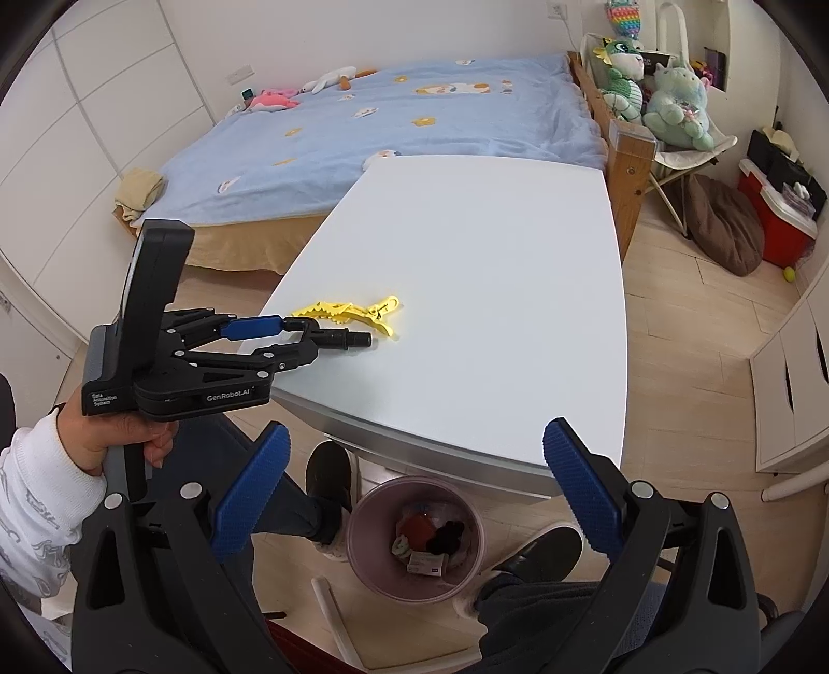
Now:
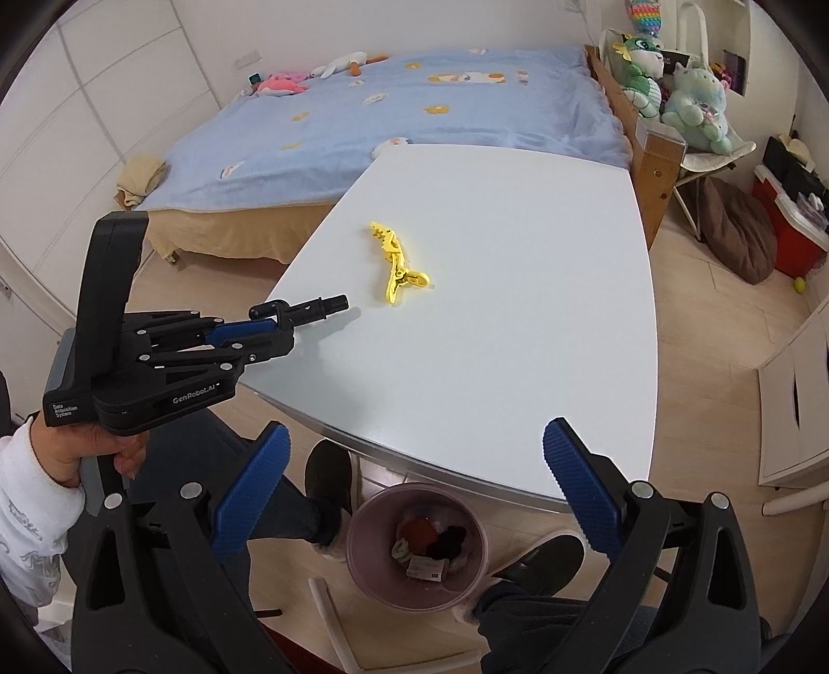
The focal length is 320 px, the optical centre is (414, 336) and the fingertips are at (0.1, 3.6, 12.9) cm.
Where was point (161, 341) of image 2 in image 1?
[187, 338]
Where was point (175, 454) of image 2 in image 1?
[186, 454]
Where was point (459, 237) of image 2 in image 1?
[443, 245]
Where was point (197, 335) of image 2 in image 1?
[213, 330]
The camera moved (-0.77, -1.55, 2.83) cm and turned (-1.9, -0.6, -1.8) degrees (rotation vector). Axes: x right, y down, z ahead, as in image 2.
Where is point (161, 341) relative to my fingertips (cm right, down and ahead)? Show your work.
In image 1: (187, 338)
Lens distortion: too large to triangulate
Estimated depth ≈ 17.1 cm
Right of the camera ≈ -17.6 cm
Down from the camera ≈ 0.4 cm
From the fingertips = (right, down, depth) - fingertips = (-17.6, 0.4, 17.1) - (0.1, 3.6, 12.9) = (-17.7, -3.2, 4.2) cm
Between the fingers? no
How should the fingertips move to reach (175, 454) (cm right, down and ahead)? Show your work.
In image 1: (186, 454)
Lens distortion: too large to triangulate
Estimated depth ≈ 21.8 cm
Right of the camera ≈ -22.0 cm
Down from the camera ≈ 10.9 cm
From the fingertips = (right, down, depth) - fingertips = (-22.0, 10.9, 21.8) - (0.1, 3.6, 12.9) = (-22.1, 7.3, 8.9) cm
Between the fingers? no
